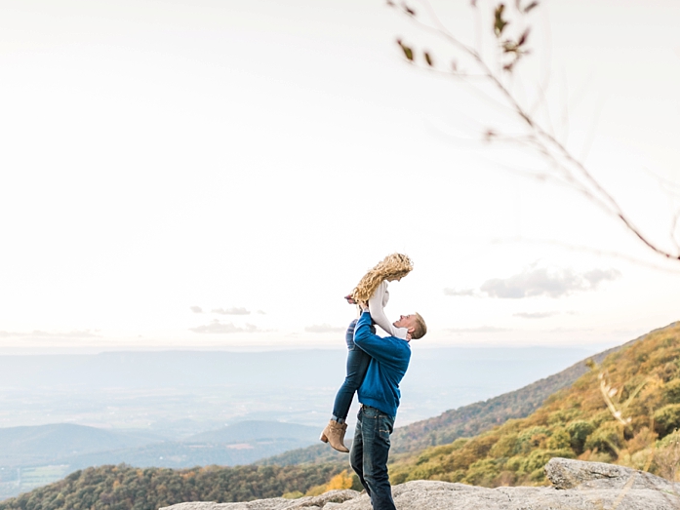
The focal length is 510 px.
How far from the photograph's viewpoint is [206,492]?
1010 inches

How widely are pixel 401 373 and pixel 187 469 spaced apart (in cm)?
3245

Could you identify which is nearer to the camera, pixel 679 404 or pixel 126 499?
pixel 679 404

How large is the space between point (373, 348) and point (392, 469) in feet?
66.8

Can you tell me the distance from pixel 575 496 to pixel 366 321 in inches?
168

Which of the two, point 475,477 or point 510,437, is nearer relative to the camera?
point 475,477

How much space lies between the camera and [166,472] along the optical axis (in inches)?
1214

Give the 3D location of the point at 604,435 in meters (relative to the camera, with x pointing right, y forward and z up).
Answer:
(7.93, 14.60, -5.42)

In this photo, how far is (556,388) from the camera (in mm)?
42385

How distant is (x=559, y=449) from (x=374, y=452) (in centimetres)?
1417

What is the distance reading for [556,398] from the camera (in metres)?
26.5

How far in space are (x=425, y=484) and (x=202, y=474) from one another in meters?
25.1

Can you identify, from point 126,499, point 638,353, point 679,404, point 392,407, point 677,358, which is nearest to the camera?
point 392,407

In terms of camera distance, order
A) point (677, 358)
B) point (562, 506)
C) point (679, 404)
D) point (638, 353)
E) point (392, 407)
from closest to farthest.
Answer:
point (392, 407)
point (562, 506)
point (679, 404)
point (677, 358)
point (638, 353)

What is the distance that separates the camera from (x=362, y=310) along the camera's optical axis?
4890 mm

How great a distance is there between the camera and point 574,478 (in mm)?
7710

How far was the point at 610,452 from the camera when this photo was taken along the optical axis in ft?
50.0

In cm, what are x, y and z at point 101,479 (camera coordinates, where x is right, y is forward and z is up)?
(-1391, 3062, -1323)

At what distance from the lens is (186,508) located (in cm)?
793

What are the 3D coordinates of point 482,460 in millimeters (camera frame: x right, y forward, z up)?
(5242, 18144, -7563)

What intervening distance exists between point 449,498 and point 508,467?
11384 millimetres

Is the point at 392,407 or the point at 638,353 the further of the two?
the point at 638,353

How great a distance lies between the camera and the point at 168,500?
26.7 meters
